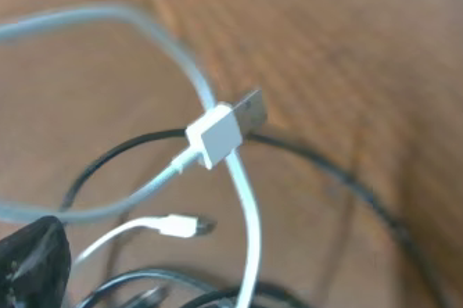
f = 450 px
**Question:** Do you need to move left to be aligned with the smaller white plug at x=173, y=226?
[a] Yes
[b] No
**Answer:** [a] Yes

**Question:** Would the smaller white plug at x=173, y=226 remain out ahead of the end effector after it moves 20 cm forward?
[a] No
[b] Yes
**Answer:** [a] No

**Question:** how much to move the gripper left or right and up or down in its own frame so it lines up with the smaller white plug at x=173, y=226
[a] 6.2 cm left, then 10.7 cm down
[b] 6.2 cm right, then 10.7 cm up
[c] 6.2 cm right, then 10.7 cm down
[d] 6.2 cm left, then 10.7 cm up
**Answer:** [a] 6.2 cm left, then 10.7 cm down

